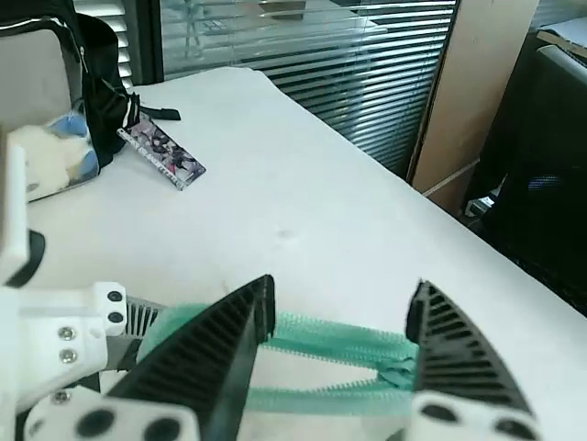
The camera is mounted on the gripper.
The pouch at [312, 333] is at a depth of 143 mm.
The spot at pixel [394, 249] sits 485 mm from the camera.
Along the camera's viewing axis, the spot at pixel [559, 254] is 640 mm out.
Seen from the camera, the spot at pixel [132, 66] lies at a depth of 648 mm.
